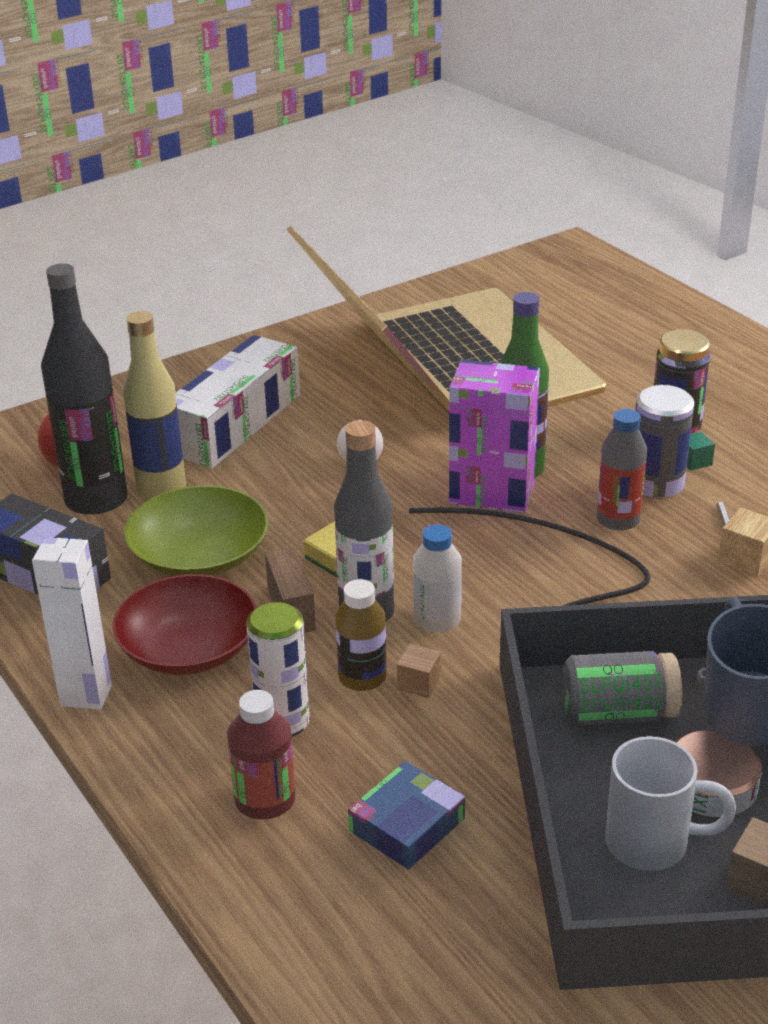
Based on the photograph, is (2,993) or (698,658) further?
(2,993)

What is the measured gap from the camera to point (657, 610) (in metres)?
1.506

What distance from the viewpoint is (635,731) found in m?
1.459

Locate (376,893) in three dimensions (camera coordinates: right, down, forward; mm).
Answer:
(-7, 331, 1305)

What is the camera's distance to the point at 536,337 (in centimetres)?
173.3

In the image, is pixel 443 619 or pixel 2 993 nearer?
pixel 443 619

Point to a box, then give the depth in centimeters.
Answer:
(492,435), 171.6 centimeters

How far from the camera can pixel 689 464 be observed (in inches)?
72.07

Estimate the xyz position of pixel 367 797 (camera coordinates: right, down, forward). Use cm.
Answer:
(-1.5, 25.8, 135.8)

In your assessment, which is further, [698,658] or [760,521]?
[760,521]

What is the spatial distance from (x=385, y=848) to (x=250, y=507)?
52.5 centimetres

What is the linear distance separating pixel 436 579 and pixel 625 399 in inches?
21.35

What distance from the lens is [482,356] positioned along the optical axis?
2047 millimetres

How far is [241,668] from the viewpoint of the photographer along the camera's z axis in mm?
1551

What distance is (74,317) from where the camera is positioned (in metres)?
1.660

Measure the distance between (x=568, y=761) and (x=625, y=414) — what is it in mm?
436

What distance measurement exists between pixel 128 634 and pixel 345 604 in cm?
24.8

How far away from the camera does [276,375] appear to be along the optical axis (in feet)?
6.328

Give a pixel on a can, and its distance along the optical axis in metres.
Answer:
(280,660), 1.402 metres
